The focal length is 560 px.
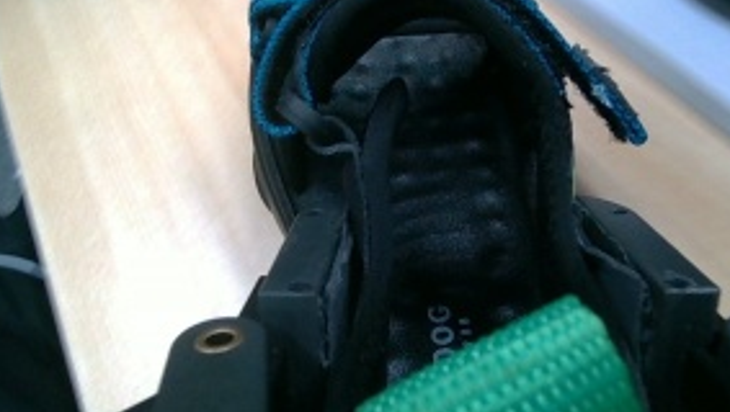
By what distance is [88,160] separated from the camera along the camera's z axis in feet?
0.701

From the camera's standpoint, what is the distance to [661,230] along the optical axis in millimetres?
163

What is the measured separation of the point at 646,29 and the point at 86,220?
8.20 inches

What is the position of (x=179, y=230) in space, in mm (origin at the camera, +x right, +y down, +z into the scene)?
(-61, 8, 191)

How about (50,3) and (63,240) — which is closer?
(63,240)

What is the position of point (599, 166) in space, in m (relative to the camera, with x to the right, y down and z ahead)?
(0.077, -0.013, 0.178)

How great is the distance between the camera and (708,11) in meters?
0.194

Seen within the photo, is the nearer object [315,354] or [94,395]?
[315,354]

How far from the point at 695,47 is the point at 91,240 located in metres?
0.217

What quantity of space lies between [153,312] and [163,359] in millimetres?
16

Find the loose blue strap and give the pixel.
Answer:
[591, 83]

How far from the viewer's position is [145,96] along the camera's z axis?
0.746ft

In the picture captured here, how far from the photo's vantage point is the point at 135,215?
0.197 meters

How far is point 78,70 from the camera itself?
24.2cm

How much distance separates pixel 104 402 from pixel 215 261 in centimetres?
4.9

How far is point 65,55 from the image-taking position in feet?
0.816

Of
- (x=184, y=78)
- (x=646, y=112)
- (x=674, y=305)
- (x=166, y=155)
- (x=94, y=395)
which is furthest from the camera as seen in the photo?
(x=184, y=78)

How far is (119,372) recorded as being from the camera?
0.551ft
